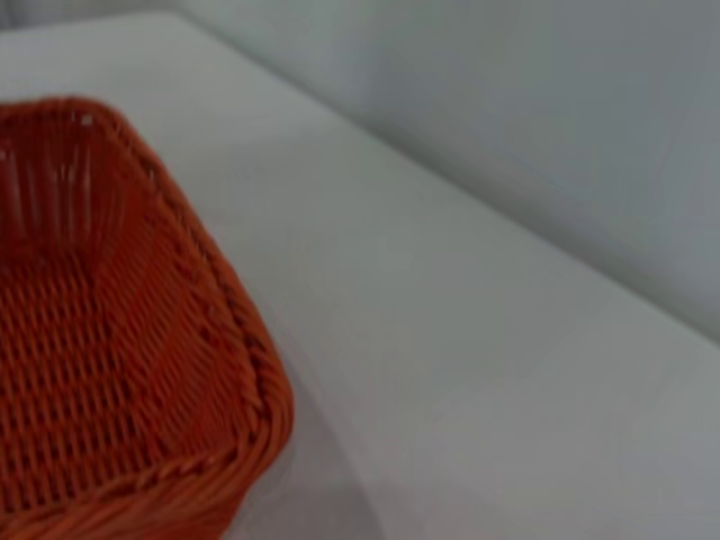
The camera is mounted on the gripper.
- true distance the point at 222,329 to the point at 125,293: 5 inches
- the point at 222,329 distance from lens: 12 inches
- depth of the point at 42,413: 14 inches
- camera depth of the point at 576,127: 19 inches
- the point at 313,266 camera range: 18 inches
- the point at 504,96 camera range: 20 inches
